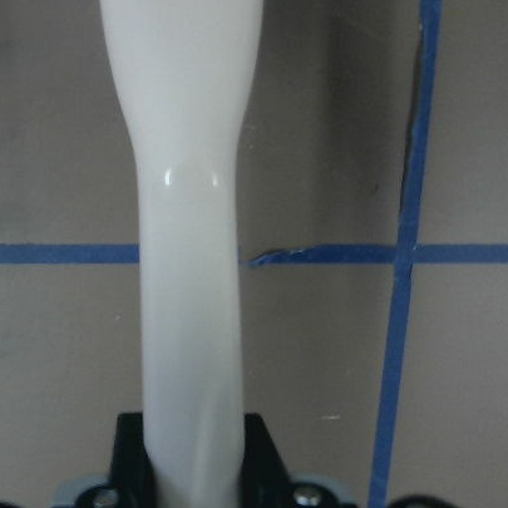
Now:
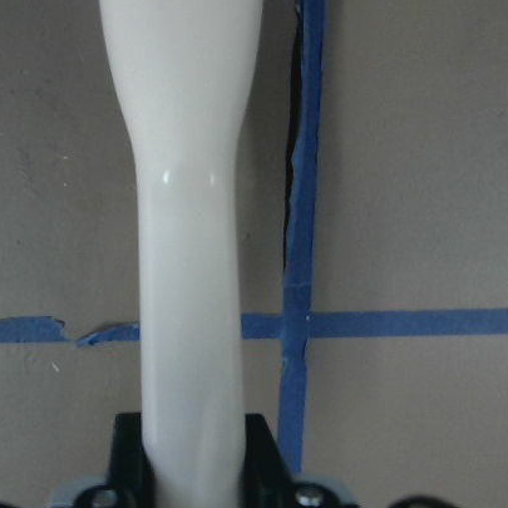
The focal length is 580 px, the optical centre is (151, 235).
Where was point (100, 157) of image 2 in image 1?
[277, 129]
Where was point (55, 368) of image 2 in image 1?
hidden
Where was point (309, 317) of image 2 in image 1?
[415, 248]
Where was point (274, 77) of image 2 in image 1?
[401, 75]
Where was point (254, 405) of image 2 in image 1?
[372, 314]
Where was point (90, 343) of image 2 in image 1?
[260, 264]
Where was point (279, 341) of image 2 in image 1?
[392, 265]
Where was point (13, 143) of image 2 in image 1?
hidden
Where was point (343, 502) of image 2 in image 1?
on the gripper
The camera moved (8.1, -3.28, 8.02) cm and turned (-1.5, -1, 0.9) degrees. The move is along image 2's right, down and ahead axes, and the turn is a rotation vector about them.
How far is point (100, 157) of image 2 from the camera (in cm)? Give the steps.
Match in image 1: (277, 129)
Lens distortion: small
Corrected for the turn = (277, 129) rotated by (1.5, 1, -0.9) degrees = (287, 111)
Parallax in x = 287 - 100 = 187 px
Pixels from centre = 287 - 151 = 136 px
Depth = (focal length * move right - pixels from centre * move ahead) / parallax = (580 * 8.1 - 136 * 8.02) / 187 = (4698 - 1090.72) / 187 = 3607.28 / 187 = 19.3 cm
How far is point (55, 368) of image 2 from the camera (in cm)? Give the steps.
Match in image 1: hidden, so can't triangulate
Depth by eye: about 21.3 cm
